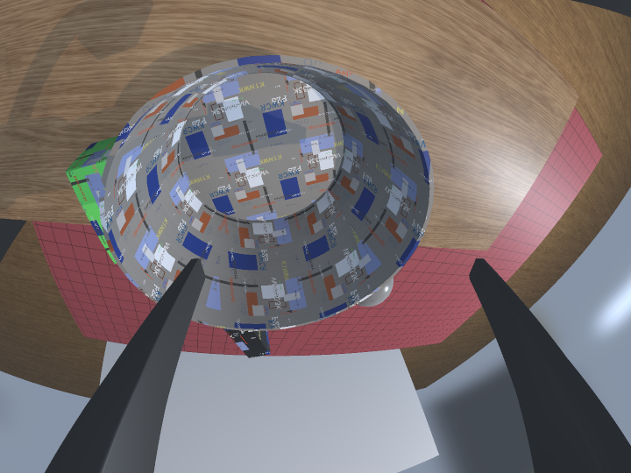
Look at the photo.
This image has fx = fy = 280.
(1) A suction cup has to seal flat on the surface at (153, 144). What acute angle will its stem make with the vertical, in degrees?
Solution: around 78 deg
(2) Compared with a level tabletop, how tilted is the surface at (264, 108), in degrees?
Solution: around 0 deg
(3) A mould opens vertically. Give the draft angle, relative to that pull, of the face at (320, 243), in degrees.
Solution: around 13 deg
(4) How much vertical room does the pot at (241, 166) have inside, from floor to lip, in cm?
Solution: around 9.7 centimetres
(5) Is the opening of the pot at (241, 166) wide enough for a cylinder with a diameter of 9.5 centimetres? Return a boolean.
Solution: true
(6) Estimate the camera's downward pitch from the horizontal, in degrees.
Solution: around 46 deg
